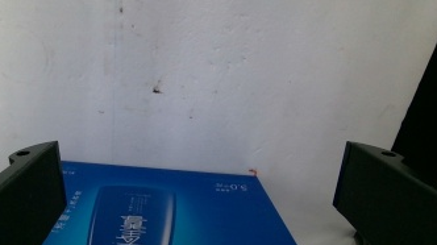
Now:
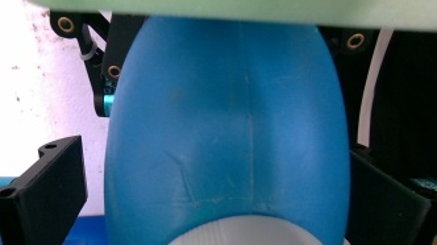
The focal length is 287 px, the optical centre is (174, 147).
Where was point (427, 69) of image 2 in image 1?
out of view
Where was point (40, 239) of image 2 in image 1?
on the gripper
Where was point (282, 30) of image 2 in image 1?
out of view
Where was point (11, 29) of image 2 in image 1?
out of view
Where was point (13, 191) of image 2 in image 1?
on the gripper
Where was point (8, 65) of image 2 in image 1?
out of view
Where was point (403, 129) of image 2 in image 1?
out of view
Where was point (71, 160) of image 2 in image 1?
on the gripper
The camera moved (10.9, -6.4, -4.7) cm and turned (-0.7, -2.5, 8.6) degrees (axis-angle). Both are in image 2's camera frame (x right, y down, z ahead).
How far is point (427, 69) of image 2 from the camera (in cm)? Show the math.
Same point in image 1: out of view, so can't triangulate
Depth ≈ 29.9 cm
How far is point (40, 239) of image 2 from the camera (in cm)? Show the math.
Same point in image 1: it moves with the camera, so can't triangulate
Depth ≈ 8.2 cm
